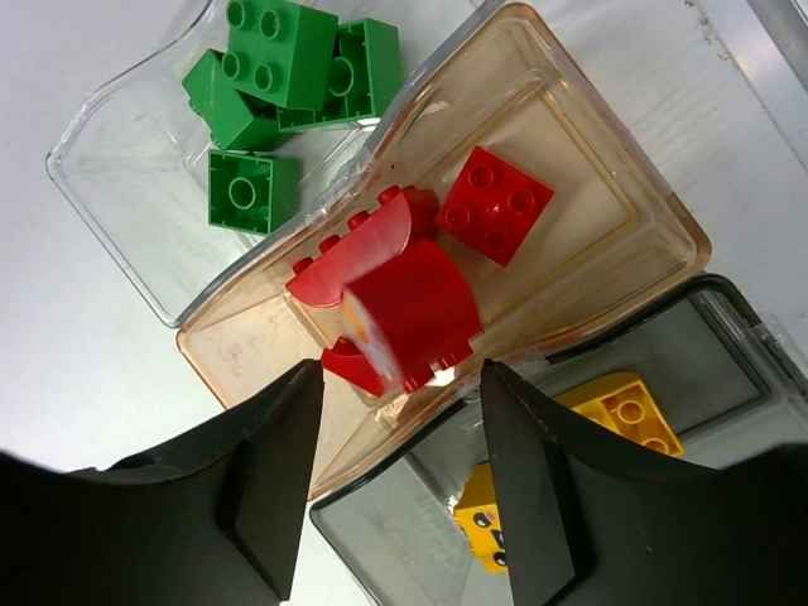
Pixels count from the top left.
> In a mirrored copy of the camera image, which side of the green brick seen at (254, 196) would the yellow lego seen at (475, 511) appear on: right or left?
left
> Scanning the image column by column from right to left, which do you reach first, the green brick seen at (254, 196) or the yellow lego seen at (475, 511)?
the yellow lego
